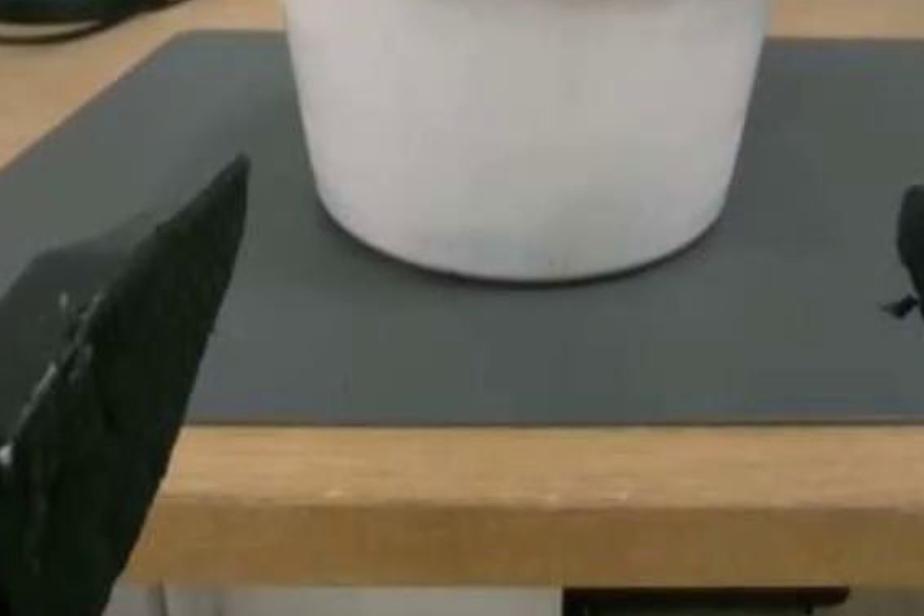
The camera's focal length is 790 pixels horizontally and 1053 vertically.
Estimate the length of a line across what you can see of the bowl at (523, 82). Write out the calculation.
True size ≈ 18.5 cm
Edge pixels: (294, 77), (753, 88)
Size in the image = √((753 − 294)² + (88 − 77)²) = 459 px
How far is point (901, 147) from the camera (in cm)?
41.5
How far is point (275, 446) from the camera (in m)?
0.240
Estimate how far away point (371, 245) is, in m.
0.325
